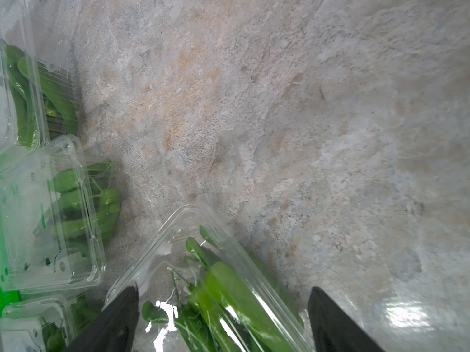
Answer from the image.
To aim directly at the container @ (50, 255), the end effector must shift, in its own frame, down.
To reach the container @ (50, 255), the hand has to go left.
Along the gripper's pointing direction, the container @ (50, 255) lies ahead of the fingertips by 7.4 centimetres.
